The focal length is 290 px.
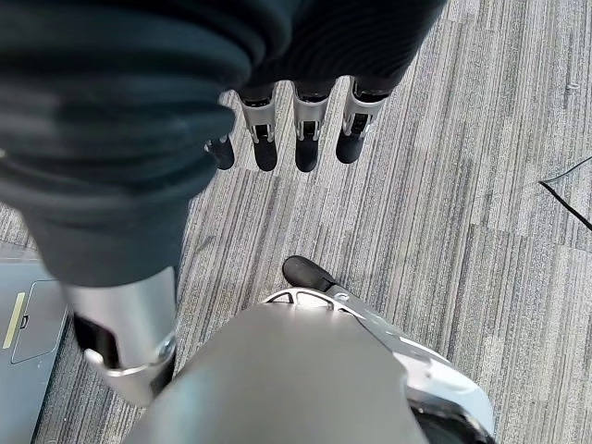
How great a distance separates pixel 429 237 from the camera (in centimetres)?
62.0

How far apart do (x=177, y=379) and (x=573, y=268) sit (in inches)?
33.38

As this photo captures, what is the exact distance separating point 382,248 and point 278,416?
22.41 inches

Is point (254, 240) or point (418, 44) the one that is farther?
point (254, 240)

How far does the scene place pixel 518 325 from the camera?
1.991ft

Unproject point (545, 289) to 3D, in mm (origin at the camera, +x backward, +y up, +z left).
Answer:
(-615, -115, -561)

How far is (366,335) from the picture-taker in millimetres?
146

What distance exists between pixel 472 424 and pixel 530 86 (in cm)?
80.9

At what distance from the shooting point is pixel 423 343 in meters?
0.60

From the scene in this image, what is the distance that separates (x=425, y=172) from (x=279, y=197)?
32.3 cm

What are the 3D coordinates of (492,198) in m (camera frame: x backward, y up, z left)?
(-0.632, 0.081, -0.458)

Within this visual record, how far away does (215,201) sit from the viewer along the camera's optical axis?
0.62 meters

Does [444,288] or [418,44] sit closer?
[418,44]

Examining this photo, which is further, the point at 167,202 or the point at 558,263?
the point at 558,263

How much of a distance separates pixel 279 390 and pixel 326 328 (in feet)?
0.17

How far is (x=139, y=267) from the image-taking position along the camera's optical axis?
0.06 m

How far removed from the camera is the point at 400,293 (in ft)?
2.00

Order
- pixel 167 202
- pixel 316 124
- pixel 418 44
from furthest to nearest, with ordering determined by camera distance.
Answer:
pixel 316 124 → pixel 418 44 → pixel 167 202

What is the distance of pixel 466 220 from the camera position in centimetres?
62.6

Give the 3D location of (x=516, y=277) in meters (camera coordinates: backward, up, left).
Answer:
(-0.616, -0.090, -0.499)

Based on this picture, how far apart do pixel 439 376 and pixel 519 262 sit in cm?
60.7

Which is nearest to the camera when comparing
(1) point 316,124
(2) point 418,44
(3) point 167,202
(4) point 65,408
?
(3) point 167,202

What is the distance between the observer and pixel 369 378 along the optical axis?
0.369 ft
